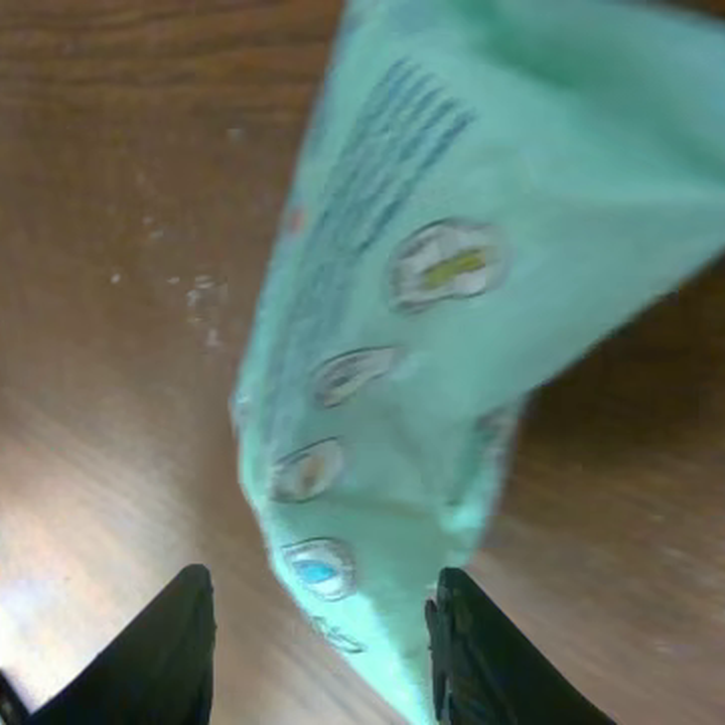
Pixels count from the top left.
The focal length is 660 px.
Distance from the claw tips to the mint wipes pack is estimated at 2.7 inches.
